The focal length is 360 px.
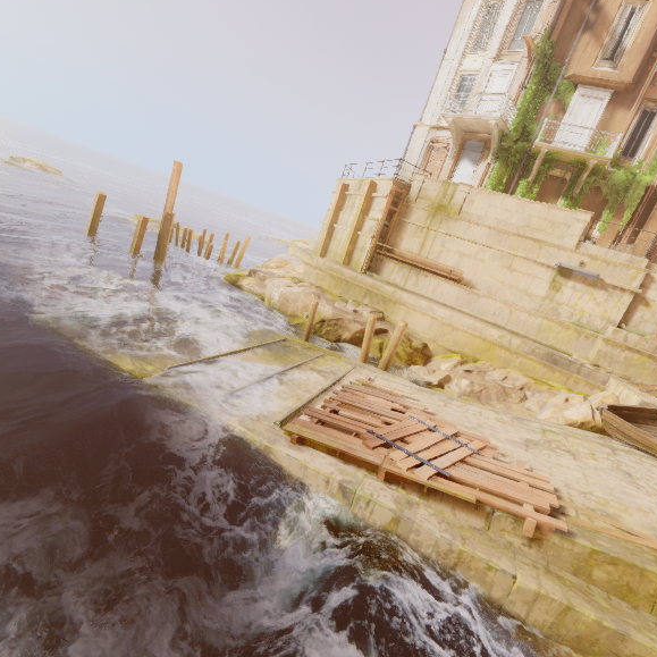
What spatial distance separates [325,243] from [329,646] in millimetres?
21921

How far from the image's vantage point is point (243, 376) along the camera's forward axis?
10.00 m

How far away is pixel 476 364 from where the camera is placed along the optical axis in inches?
579

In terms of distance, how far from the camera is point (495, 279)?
16738mm

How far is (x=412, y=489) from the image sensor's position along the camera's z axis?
6.78m

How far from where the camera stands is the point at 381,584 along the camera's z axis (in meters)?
5.98

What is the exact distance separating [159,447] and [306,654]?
14.4ft

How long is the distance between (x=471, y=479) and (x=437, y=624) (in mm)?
2351

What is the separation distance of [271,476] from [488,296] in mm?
13511

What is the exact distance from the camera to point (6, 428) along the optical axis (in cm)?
695

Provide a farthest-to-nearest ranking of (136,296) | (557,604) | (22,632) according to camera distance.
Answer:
1. (136,296)
2. (557,604)
3. (22,632)

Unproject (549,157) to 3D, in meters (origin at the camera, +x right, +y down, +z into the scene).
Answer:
(11.64, -8.99, 18.86)

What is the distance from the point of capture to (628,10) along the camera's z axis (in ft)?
57.6

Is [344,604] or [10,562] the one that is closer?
[10,562]

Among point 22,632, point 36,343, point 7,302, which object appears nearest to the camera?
point 22,632

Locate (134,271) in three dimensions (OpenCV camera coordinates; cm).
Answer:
(-1028, -300, 1952)

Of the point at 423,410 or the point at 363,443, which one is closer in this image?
the point at 363,443

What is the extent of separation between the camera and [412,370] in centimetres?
1546

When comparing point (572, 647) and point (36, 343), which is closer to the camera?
point (572, 647)

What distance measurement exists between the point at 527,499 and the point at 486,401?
7285mm

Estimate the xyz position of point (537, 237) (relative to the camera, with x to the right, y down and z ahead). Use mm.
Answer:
(9245, -4006, 15872)

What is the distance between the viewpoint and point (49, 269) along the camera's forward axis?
51.0ft

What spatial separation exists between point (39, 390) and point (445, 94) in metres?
25.7
